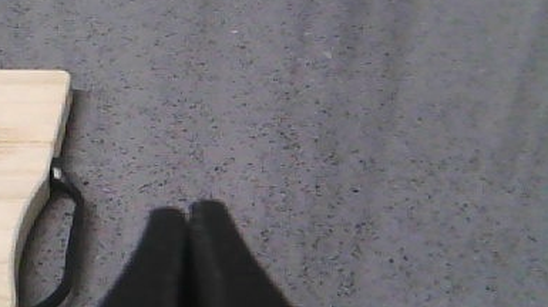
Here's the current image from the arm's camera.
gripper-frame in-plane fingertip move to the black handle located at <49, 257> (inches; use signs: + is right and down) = -2.7, 5.4
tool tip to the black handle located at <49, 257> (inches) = 9.5
